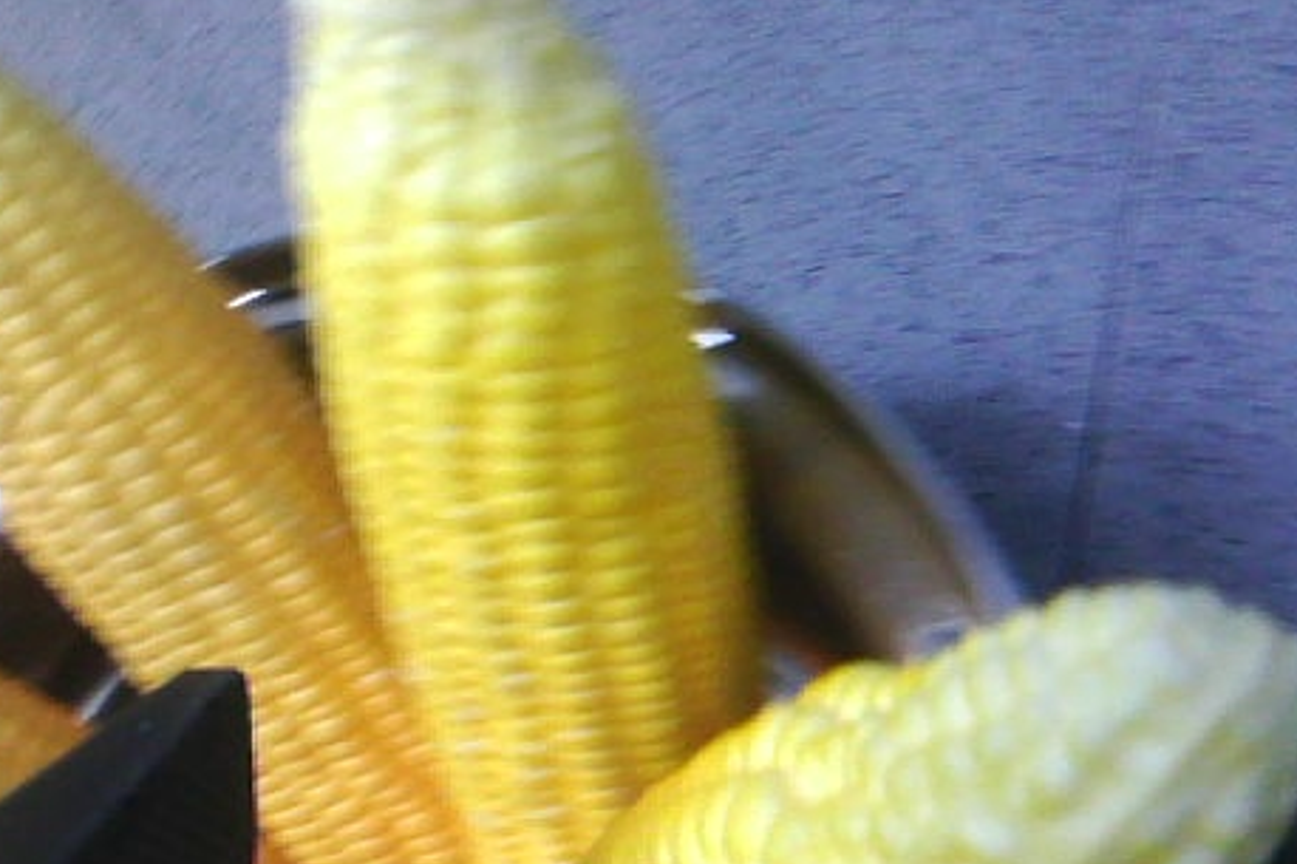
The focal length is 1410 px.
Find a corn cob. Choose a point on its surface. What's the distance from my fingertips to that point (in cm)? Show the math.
Where the fingertips would meet: at (682, 784), depth ≈ 12.0 cm
Corn cob: at (533, 457), depth ≈ 15.1 cm
Ahead = object depth − fingertip depth = 15.1 − 12.0 = 3.1 cm
Right of the fingertips ≈ -1.6 cm
Down from the fingertips ≈ -2.7 cm
Straight-line distance = √(ahead² + right² + down²) = √(3.1² + (-1.6)² + (-2.7)²) = 4.4 cm
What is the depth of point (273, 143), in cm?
50.0
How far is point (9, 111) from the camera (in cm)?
18.3
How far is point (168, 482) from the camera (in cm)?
19.7
